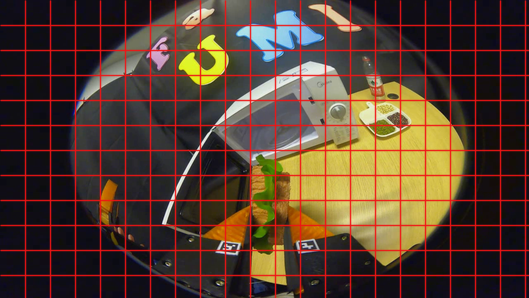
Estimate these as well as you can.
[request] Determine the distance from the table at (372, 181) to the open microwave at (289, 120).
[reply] I get 0.359 m.
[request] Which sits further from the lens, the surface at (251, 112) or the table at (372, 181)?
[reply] The surface at (251, 112), by depth.
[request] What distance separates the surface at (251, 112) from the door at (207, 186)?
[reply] Around 0.241 m.
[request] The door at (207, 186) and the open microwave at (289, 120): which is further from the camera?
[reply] The open microwave, it's more distant.
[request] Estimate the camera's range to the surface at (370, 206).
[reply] The camera is 0.190 m from the surface at (370, 206).
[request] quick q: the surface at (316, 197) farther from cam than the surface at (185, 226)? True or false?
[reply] True
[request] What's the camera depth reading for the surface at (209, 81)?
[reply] Around 0.573 m.
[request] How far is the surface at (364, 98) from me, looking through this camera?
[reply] About 0.422 m from the camera.
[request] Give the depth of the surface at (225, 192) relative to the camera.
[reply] Estimated at 0.314 m.
